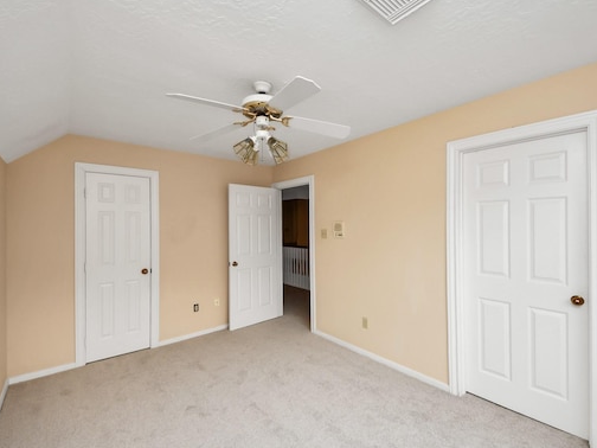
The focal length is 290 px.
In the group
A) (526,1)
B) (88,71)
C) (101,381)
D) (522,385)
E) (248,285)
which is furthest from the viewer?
(248,285)

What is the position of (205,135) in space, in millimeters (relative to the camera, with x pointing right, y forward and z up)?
(-676, 2130, 641)

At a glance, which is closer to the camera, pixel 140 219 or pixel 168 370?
pixel 168 370

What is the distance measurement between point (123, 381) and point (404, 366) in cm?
260

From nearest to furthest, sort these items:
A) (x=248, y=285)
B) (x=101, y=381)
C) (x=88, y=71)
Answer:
(x=88, y=71), (x=101, y=381), (x=248, y=285)

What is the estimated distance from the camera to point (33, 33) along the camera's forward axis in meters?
1.29

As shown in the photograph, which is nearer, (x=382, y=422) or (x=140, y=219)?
(x=382, y=422)

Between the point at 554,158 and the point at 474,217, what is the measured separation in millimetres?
634

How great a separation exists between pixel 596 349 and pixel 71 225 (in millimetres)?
4338

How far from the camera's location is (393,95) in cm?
214

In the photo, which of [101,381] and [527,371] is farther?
[101,381]

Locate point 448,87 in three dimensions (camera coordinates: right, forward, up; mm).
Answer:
(1047, 2015, 952)

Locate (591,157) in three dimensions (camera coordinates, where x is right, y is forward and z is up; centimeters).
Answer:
(179, 174, 41)

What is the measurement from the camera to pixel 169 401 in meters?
2.33

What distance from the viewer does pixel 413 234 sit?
2653 millimetres

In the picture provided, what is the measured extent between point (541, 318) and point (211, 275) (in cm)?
344

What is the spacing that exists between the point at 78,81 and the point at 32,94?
0.86ft

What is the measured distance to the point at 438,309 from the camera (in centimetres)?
248

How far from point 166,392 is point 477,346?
2.61 m

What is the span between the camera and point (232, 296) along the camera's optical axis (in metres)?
3.90

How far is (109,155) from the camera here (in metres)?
3.18

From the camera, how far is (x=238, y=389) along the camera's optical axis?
8.14 feet

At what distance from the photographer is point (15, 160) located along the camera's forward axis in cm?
273
